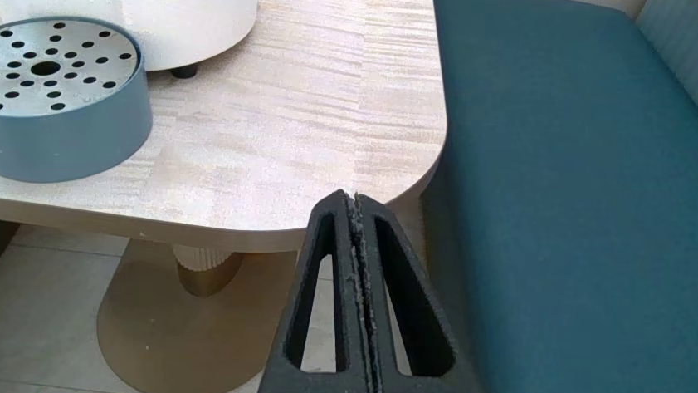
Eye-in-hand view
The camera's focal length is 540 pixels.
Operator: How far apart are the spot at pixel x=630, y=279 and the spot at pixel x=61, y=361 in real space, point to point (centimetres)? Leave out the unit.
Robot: 100.0
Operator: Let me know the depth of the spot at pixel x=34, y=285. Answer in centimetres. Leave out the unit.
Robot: 109.2
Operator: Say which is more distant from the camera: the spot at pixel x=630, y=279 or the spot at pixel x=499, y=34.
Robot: spot at pixel x=499, y=34
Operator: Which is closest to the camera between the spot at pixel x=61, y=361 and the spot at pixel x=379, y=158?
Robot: spot at pixel x=379, y=158
